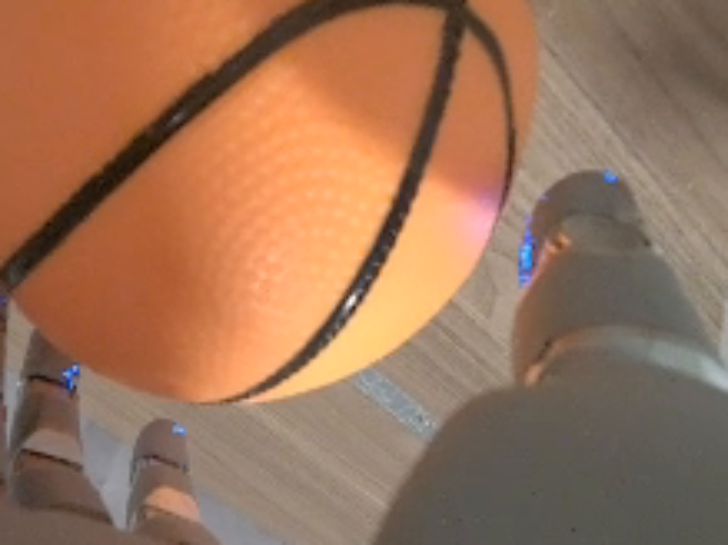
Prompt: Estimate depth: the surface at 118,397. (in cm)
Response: 46.8 centimeters

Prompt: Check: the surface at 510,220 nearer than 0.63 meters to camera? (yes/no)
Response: yes

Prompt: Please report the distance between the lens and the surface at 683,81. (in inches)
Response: 8.3 inches

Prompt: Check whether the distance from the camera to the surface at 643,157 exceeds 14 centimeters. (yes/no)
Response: yes

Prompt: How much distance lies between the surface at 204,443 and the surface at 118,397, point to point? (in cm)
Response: 6.7 centimeters

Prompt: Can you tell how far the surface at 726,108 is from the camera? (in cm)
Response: 21.4 centimeters

